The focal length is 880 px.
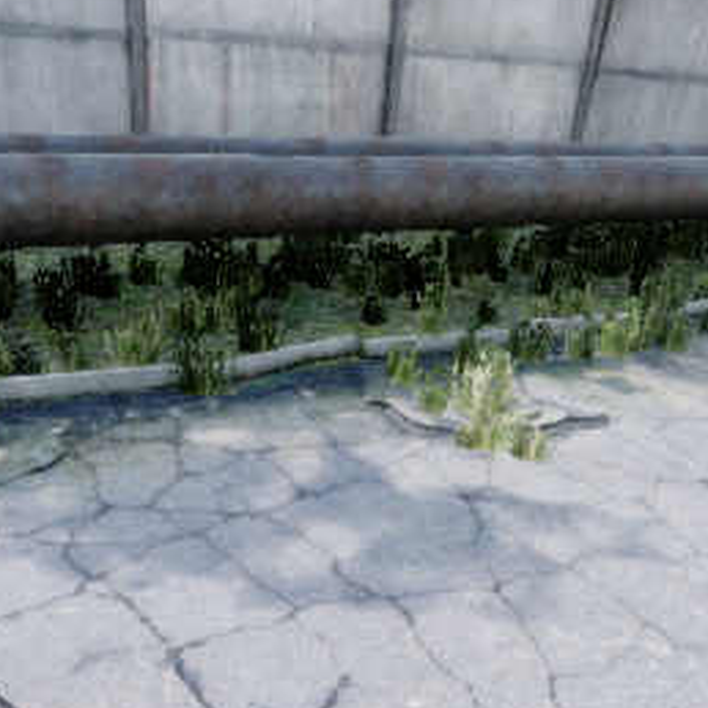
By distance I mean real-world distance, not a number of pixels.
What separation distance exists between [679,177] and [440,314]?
346 centimetres

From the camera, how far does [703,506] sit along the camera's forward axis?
16.8ft

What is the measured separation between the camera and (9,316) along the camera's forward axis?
708cm

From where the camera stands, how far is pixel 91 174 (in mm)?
6274

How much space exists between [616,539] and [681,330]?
142 inches

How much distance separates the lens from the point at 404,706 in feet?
10.7

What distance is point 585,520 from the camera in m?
4.83

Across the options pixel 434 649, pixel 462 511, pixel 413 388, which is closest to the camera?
pixel 434 649

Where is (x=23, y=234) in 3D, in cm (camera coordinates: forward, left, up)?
(611, 217, 71)

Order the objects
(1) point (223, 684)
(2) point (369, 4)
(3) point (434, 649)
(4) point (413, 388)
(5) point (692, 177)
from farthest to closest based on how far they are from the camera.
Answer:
1. (2) point (369, 4)
2. (5) point (692, 177)
3. (4) point (413, 388)
4. (3) point (434, 649)
5. (1) point (223, 684)

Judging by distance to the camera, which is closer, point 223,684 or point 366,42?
point 223,684

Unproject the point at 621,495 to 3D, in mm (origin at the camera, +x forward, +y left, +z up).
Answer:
(5154, -1594, -863)

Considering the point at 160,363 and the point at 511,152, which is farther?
the point at 511,152

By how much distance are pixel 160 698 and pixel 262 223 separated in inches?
174

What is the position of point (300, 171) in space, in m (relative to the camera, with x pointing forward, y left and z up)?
(7.08, 0.40, 1.28)

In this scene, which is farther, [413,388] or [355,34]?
[355,34]

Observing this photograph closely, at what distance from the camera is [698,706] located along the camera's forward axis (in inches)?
134

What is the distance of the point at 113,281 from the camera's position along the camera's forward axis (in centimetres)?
776

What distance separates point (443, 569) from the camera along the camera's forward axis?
13.9 feet

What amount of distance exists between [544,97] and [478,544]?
28.0ft

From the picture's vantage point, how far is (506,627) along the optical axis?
3.81 meters

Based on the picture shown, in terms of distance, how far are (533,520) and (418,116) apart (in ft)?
23.4

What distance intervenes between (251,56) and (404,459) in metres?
5.77
